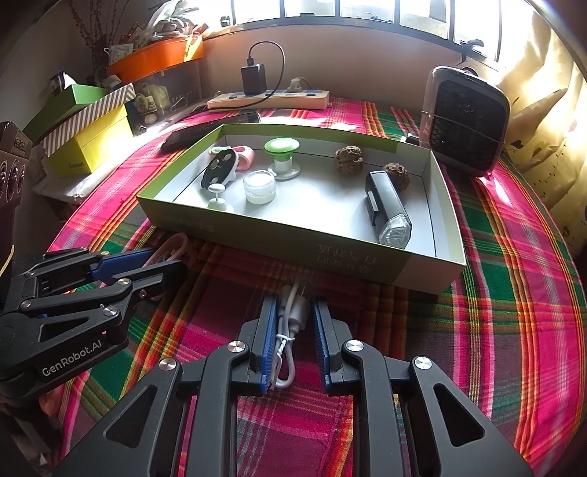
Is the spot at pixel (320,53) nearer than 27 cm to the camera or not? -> no
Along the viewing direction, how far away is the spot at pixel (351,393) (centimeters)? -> Looks like 6.7 cm.
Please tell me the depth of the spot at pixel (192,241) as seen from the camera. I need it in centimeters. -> Roughly 16.6 cm from the viewpoint.
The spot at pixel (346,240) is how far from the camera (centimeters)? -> Estimated at 11.5 cm.
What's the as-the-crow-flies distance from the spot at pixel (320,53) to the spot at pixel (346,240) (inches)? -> That's roughly 21.2 in.
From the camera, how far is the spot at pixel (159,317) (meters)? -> I'd estimate 0.127 m.
